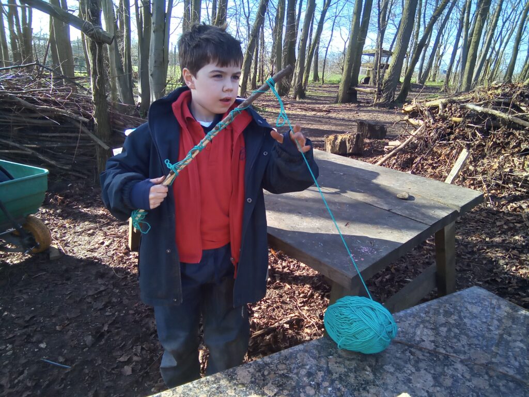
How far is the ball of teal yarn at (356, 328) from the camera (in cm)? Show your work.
Edge pixels: (324, 324), (396, 324)
Physical size ≈ 30.9 cm
Apparent size = 396 - 324 = 72 px
Focal length ≈ 340 px
Distance from the camera = focal length · physical size / apparent size = 340 · 30.9 / 72 = 145.9 cm
